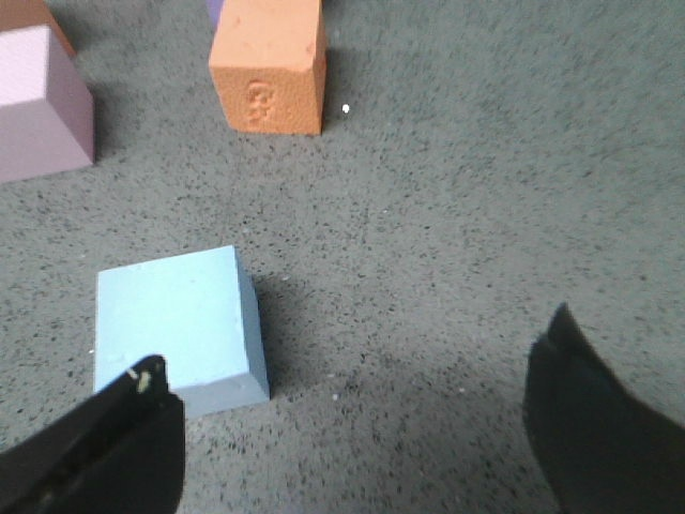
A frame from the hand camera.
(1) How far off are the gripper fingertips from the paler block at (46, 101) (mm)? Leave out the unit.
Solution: 258
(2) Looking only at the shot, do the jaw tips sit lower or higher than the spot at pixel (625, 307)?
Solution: lower
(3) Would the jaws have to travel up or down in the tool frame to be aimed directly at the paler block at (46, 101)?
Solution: up
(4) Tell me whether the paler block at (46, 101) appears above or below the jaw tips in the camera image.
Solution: above
